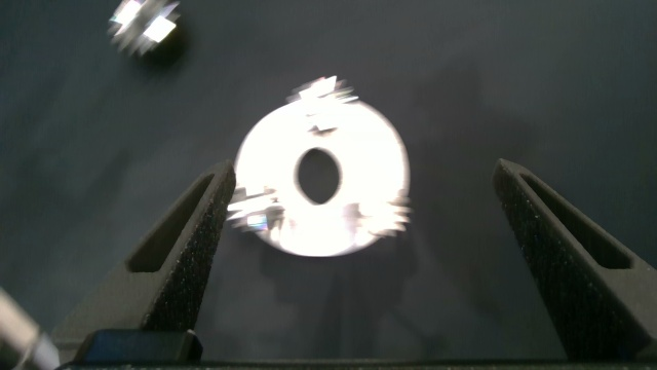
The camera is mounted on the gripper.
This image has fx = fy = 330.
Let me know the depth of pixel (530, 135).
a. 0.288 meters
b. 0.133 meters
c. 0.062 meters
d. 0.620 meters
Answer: a.
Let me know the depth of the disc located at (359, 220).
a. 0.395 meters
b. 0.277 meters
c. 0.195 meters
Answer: b.
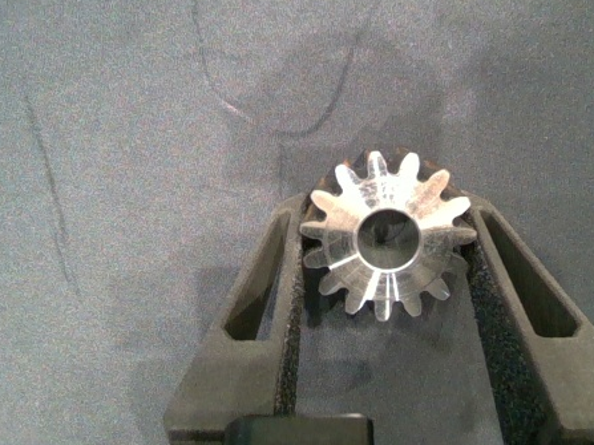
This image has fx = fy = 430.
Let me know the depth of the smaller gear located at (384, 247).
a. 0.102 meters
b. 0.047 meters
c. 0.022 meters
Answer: a.
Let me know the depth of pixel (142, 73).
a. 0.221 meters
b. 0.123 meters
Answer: b.
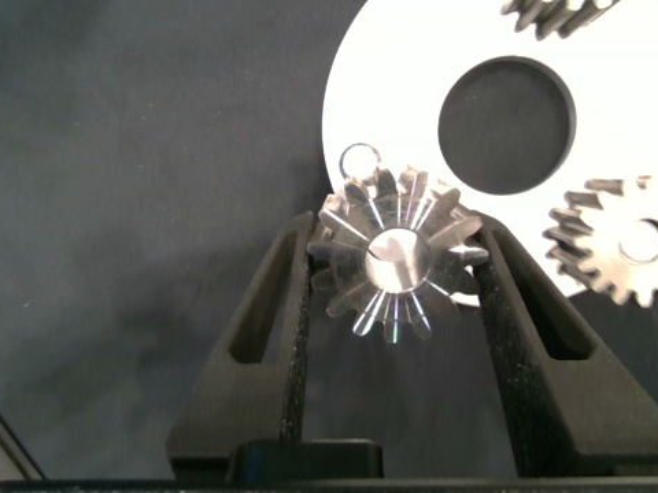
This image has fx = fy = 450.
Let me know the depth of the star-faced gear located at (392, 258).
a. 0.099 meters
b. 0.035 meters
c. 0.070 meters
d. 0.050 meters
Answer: a.
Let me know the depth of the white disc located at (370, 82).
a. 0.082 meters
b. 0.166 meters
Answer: b.
